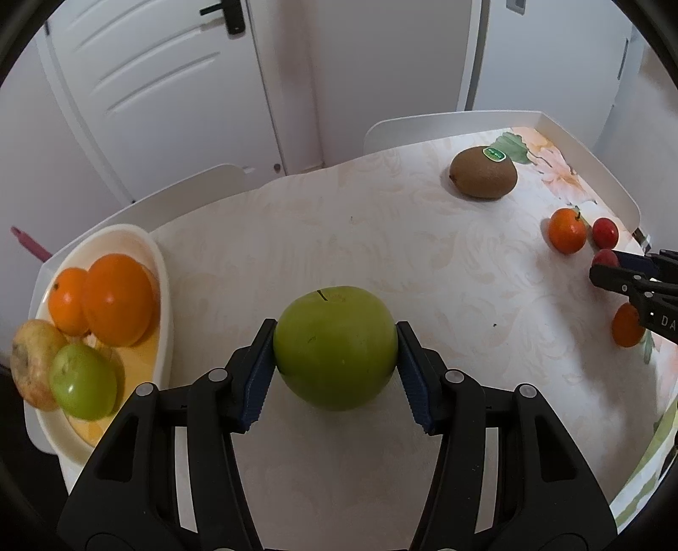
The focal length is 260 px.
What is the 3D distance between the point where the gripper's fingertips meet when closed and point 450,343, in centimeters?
6.5

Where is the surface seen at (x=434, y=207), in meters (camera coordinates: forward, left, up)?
(0.188, -0.074, 0.040)

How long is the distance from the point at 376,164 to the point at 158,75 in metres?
0.962

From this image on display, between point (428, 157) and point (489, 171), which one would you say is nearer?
point (489, 171)

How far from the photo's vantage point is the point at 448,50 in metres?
0.240

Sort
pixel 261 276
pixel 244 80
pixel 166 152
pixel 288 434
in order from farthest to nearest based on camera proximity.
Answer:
pixel 166 152 → pixel 244 80 → pixel 261 276 → pixel 288 434

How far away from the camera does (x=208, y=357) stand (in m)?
0.135

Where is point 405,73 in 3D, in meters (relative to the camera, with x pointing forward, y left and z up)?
(0.355, -0.118, 0.322)

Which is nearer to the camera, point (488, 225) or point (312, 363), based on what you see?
point (312, 363)

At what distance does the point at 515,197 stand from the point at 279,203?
0.206 meters

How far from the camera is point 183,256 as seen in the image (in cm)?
17.6

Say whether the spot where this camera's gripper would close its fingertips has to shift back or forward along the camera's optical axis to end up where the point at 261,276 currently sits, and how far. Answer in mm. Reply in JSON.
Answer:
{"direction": "forward", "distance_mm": 33}

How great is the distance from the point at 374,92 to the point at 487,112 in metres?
0.355

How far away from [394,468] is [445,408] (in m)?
0.070

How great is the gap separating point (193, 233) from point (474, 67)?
1.251 feet

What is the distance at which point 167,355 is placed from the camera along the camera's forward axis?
0.352ft

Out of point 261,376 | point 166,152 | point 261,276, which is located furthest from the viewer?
point 166,152

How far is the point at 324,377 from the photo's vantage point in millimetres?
84

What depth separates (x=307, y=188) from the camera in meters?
0.202

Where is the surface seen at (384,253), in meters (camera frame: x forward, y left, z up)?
(0.168, -0.030, 0.004)

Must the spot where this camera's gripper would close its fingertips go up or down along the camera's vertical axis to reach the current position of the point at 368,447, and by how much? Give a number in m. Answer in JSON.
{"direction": "down", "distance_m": 0.059}

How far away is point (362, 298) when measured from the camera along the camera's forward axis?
102 mm

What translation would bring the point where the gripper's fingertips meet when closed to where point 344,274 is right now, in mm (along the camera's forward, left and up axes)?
(30, -5, 26)

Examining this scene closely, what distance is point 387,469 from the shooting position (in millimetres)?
98

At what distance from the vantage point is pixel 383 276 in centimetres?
15.9

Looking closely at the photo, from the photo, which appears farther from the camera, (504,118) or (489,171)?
(504,118)

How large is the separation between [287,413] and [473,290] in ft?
0.431
